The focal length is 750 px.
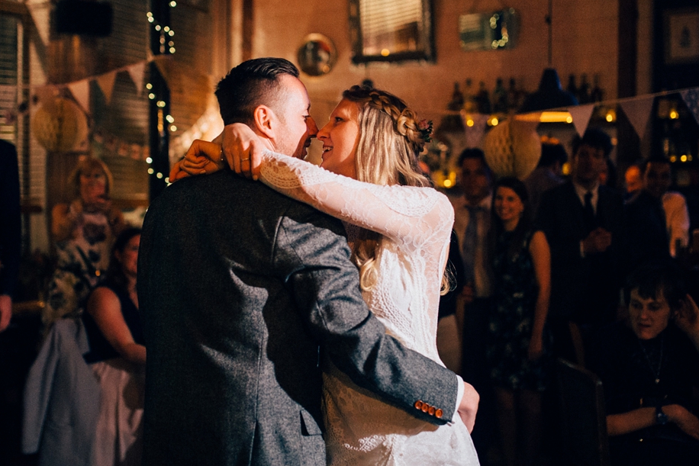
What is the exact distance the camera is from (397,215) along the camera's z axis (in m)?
1.40

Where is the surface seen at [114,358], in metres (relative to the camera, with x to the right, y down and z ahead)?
(-0.97, 0.52, 3.02)

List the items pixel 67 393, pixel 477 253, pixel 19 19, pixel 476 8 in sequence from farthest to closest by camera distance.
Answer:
1. pixel 476 8
2. pixel 19 19
3. pixel 477 253
4. pixel 67 393

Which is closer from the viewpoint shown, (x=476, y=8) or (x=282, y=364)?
(x=282, y=364)

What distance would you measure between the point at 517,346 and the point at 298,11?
556 centimetres

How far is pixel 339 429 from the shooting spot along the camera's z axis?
1429 mm

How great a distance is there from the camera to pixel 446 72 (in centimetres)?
744

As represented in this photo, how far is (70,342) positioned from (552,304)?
2537 mm

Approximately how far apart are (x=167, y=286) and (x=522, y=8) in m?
6.38

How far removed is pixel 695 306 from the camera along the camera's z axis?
2.79 meters

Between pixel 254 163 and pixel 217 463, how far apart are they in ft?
1.74

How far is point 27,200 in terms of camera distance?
6.07 metres

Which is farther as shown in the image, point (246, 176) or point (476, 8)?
point (476, 8)

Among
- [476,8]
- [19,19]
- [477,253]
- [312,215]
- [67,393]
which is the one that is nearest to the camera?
[312,215]

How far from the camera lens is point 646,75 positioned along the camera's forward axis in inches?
260

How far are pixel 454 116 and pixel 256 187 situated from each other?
20.0 ft

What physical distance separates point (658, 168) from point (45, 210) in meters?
4.77

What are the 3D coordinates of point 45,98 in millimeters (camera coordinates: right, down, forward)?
(-2058, -914, 4931)

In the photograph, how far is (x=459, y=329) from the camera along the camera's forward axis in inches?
174

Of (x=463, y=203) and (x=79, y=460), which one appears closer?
(x=79, y=460)

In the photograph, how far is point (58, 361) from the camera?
2.86 metres

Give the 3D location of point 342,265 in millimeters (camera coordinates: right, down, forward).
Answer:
(-13, 56, 1283)

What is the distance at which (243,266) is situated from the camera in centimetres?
129
